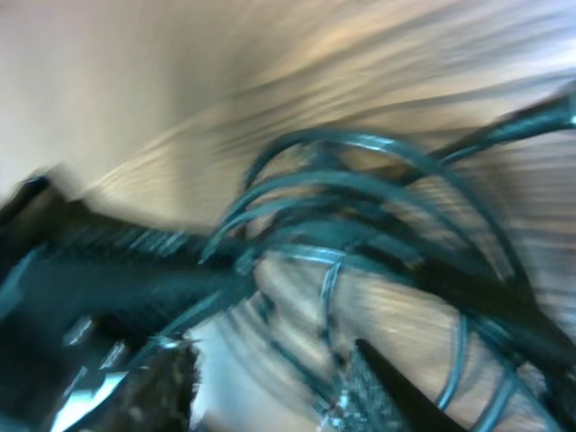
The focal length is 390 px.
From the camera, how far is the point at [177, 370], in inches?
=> The range from the camera to the point at [177, 370] is 3.0 inches.
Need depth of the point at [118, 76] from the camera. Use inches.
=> The distance between the lens and the point at [118, 76] is 13.1 inches.
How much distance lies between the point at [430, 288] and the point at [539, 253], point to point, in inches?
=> The Euclidean distance from the point at [430, 288] to the point at [539, 253] measures 1.3 inches.
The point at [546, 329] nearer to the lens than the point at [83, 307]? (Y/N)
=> Y
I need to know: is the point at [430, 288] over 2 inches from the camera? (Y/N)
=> Y
